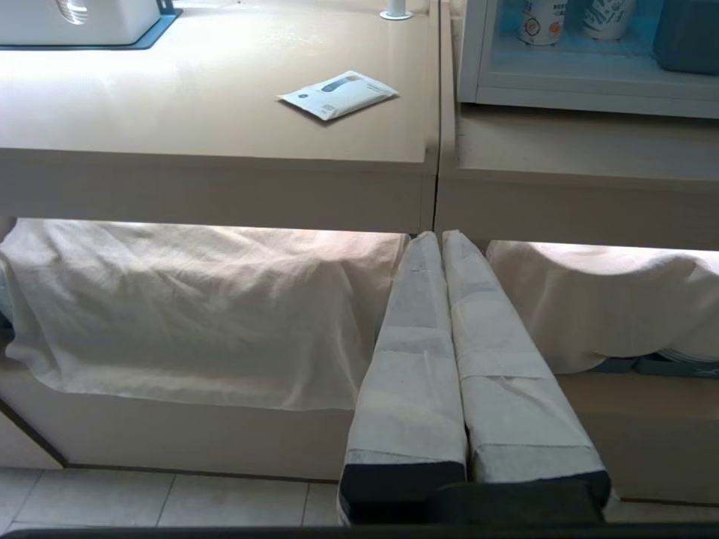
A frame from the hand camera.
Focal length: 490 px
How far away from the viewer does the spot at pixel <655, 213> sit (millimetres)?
~520 millimetres
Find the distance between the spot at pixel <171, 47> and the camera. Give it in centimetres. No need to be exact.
~78 centimetres
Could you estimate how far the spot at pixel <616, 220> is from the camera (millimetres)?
~533 millimetres
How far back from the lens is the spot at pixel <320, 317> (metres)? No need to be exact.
~0.85 metres
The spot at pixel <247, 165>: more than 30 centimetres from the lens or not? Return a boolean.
true
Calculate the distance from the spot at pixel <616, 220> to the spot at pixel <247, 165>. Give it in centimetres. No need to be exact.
~42 centimetres
